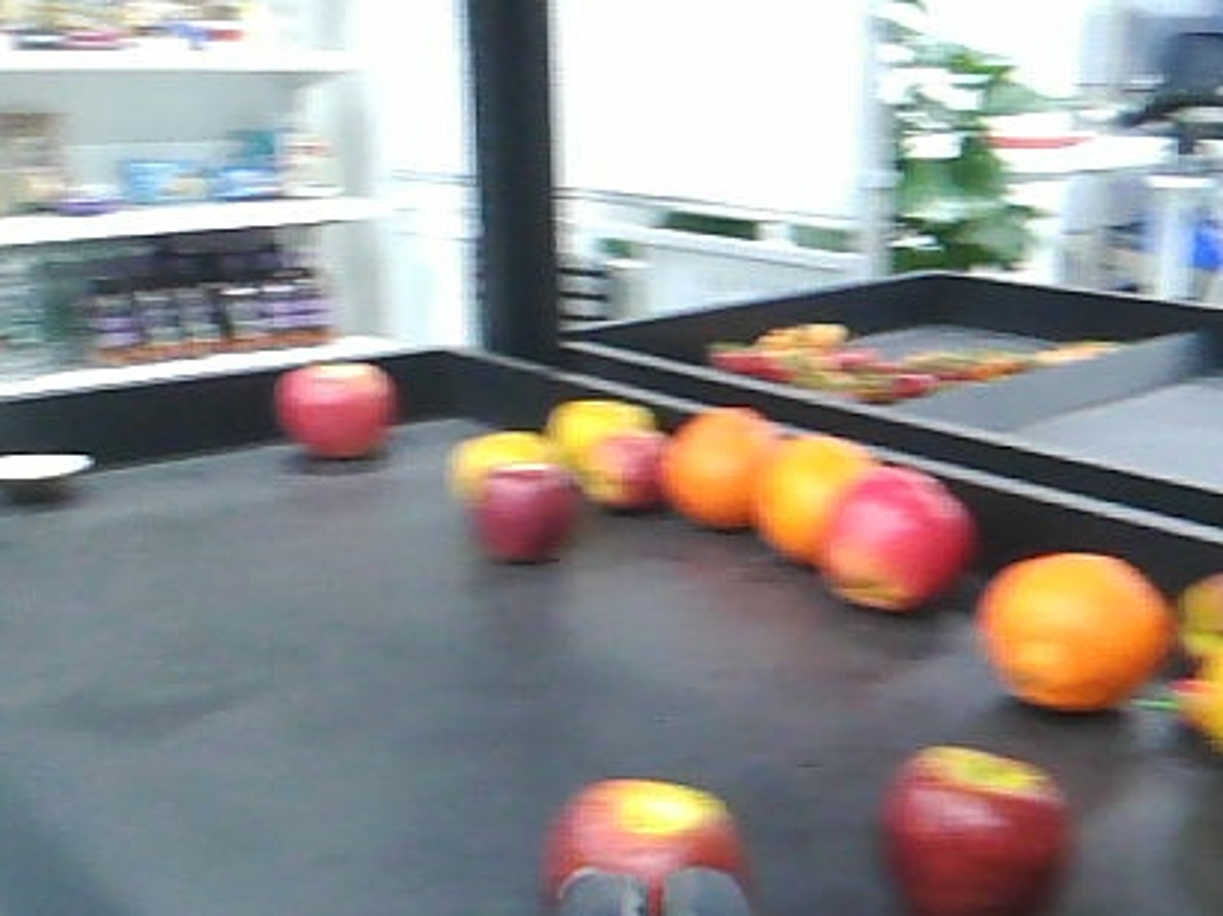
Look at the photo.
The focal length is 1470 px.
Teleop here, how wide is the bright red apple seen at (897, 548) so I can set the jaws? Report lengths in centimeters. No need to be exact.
Around 10 cm.

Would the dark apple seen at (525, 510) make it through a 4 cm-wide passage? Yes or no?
No.

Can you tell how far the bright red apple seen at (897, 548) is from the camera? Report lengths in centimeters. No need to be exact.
Around 96 cm.

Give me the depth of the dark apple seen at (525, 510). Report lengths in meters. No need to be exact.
Around 1.06 m.

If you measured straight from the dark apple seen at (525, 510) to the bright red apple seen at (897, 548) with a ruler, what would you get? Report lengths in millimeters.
Around 273 mm.

